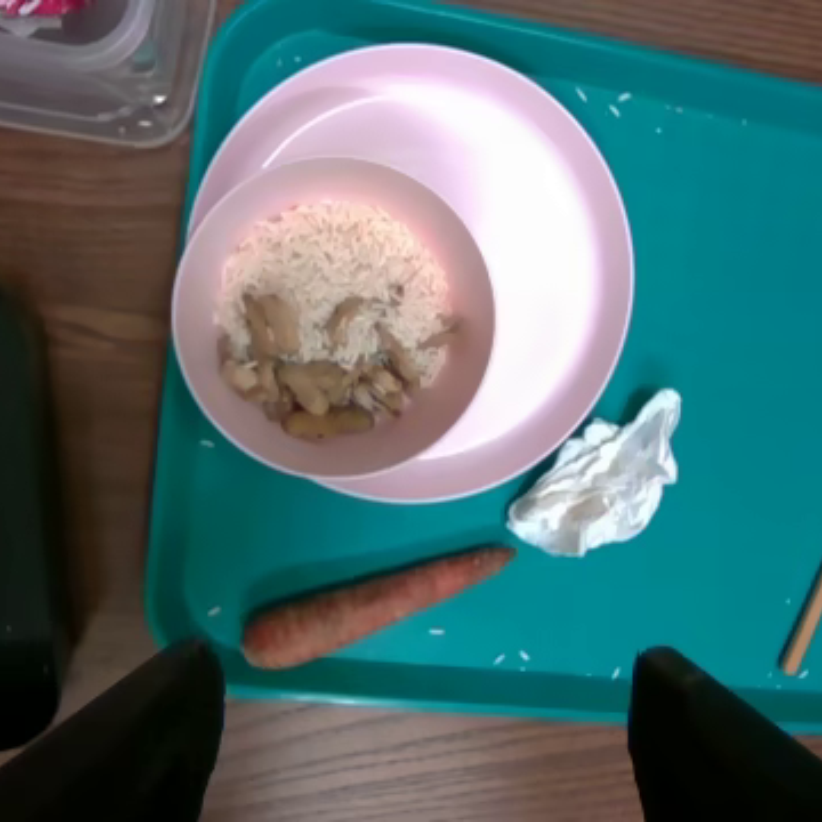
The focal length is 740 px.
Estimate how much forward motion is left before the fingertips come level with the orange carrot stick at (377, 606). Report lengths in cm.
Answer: 19 centimetres
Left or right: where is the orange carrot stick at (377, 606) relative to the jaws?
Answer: left
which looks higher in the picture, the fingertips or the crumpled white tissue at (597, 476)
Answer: the crumpled white tissue at (597, 476)
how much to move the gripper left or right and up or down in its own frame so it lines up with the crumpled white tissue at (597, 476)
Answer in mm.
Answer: right: 76 millimetres / down: 100 millimetres
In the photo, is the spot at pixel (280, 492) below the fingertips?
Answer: no
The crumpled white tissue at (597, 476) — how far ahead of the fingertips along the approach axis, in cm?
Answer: 22 centimetres
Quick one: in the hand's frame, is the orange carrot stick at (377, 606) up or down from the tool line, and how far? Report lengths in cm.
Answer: down: 15 centimetres
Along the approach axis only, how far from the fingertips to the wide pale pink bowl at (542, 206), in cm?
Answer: 26 centimetres
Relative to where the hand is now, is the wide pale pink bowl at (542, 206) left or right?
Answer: right
